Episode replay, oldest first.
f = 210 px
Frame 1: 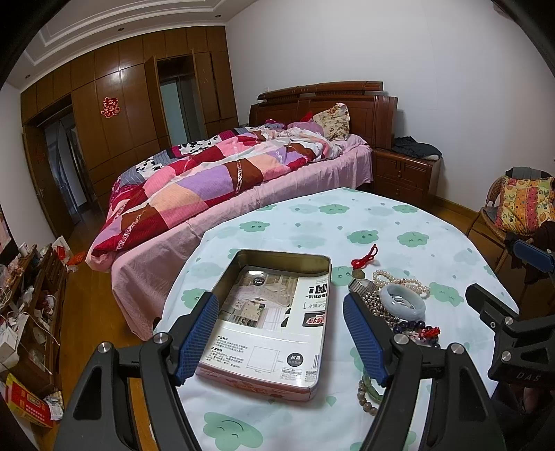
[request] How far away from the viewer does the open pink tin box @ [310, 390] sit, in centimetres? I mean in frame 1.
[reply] Approx. 15.5 centimetres.
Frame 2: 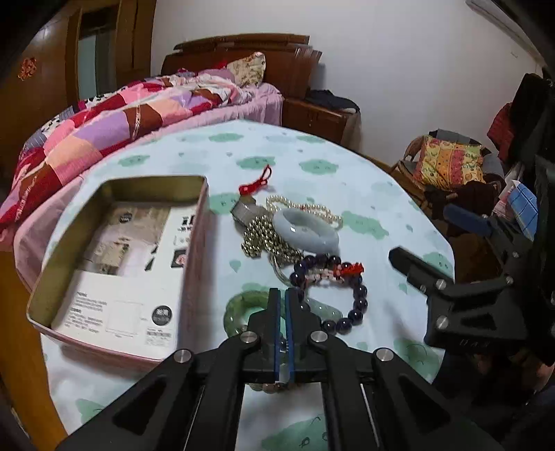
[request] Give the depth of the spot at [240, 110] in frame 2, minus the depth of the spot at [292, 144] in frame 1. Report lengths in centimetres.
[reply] -25.5 centimetres.
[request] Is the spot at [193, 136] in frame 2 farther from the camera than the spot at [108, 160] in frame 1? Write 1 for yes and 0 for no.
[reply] 0
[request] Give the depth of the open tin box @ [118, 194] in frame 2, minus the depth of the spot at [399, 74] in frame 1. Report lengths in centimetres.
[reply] -99.9 centimetres.
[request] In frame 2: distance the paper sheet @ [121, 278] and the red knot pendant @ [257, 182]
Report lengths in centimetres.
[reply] Approx. 20.9 centimetres.
